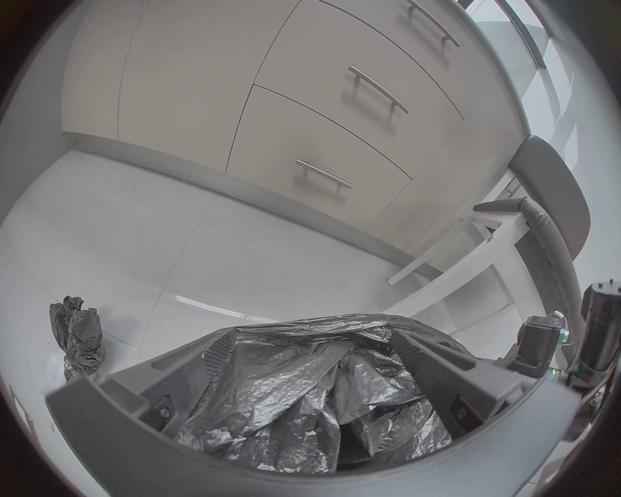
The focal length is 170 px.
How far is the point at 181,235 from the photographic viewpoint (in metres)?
0.336

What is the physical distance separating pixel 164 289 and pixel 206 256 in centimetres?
11.9

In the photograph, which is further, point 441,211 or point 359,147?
point 441,211

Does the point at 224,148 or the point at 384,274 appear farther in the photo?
the point at 384,274

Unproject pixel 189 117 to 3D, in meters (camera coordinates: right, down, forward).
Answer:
(-0.274, -0.297, 0.265)

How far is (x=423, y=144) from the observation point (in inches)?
12.82

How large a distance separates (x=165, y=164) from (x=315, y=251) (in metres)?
0.558

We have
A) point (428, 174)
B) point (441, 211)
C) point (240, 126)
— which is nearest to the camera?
point (240, 126)

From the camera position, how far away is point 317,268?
1.617 ft

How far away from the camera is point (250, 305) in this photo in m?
0.327

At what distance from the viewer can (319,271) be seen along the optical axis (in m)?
0.488

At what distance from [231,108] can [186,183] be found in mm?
295

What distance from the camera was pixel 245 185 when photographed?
1.527 feet

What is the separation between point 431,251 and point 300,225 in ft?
1.521

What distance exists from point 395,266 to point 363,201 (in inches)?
17.55

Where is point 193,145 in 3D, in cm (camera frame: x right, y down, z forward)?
(-28.6, -25.2, 31.6)

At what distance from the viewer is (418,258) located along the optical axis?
0.532 meters

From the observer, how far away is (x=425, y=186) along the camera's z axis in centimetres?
41.4

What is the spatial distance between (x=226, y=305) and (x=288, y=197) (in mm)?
311

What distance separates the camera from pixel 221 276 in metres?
0.334

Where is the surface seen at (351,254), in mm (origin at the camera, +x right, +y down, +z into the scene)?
(158, 23, 627)

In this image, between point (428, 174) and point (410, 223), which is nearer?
point (428, 174)

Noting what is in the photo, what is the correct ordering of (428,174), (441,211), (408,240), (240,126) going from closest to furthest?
(240,126), (428,174), (441,211), (408,240)
